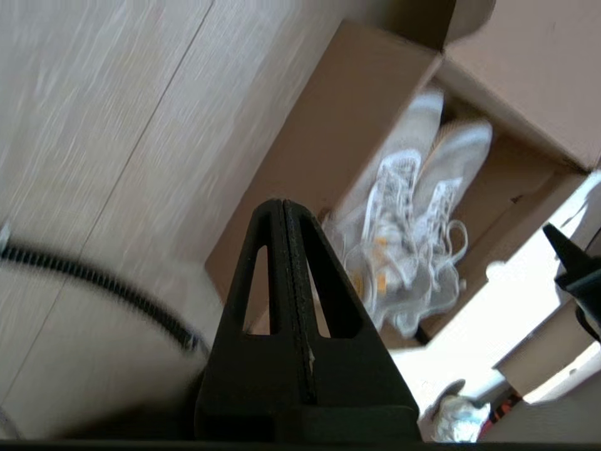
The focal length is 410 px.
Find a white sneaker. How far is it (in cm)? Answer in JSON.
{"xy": [450, 170], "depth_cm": 46.1}
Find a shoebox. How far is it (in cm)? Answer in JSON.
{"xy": [534, 63], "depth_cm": 34.0}
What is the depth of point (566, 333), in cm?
107.2
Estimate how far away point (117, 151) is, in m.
0.369
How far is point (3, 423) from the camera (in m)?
0.530
